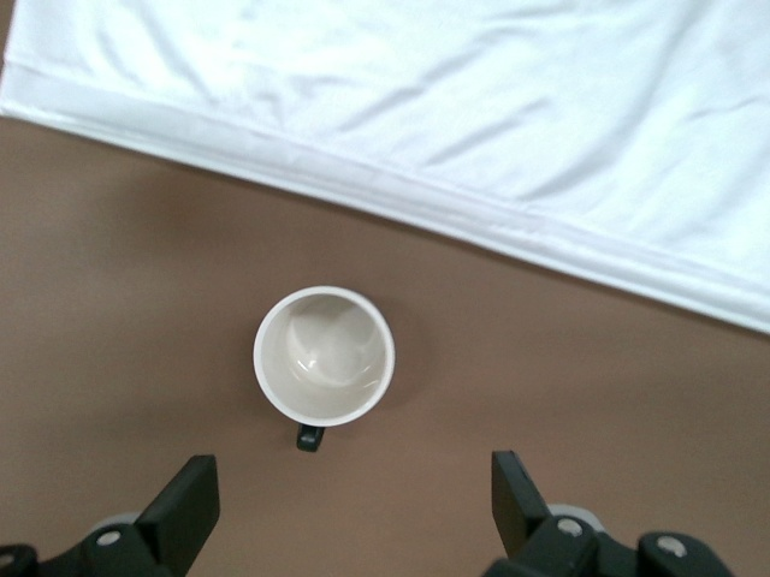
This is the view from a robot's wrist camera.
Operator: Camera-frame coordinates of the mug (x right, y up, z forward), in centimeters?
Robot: -5.2, -4.9, 38.7
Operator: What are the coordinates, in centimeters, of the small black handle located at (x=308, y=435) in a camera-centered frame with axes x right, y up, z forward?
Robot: -6.1, -11.3, 36.0
